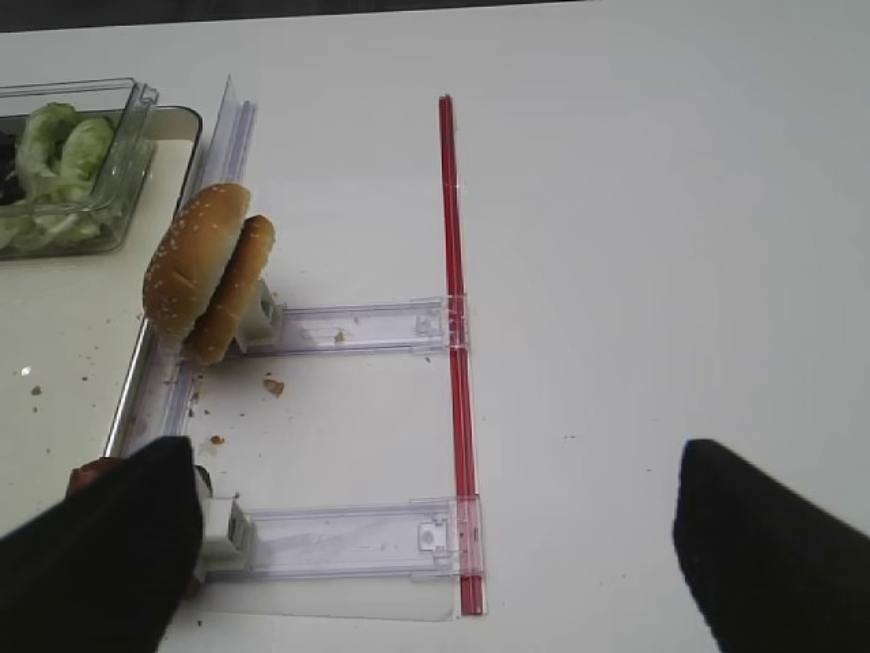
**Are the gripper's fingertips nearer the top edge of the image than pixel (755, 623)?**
yes

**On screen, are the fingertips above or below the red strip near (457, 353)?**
below

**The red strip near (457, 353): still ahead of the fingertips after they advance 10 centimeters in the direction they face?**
yes

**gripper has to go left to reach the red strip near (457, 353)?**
no

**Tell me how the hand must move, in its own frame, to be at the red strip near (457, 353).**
1.2 centimeters to the right, then 9.1 centimeters down, then 24.5 centimeters forward

